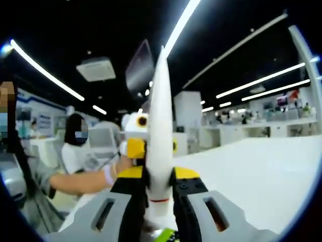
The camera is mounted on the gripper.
the surface at (202,52) depth (from camera) (feet): 8
dist the surface at (167,199) to the surface at (202,52) (feet): 11
distance from the surface at (144,107) to the surface at (213,132) (feet): 9
distance to the surface at (192,93) minus distance to the surface at (167,199) (feet): 15
